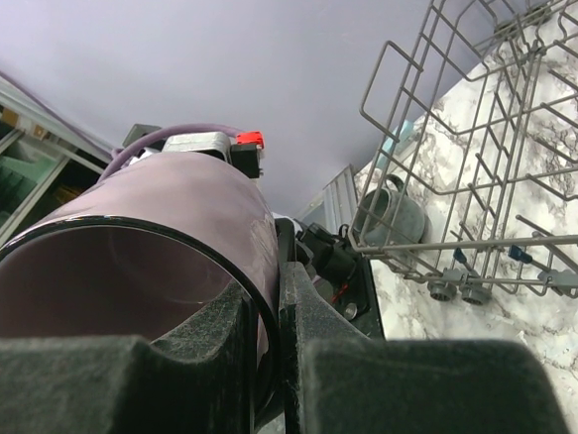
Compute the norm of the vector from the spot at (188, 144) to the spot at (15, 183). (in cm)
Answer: Approx. 298.5 cm
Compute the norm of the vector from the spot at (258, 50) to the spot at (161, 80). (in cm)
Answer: Approx. 20.3 cm
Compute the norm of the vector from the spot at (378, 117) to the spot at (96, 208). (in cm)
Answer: Approx. 77.5 cm
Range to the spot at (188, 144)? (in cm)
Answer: Approx. 24.7 cm
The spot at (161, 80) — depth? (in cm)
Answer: Approx. 76.7 cm
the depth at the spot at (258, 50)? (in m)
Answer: Approx. 0.727 m
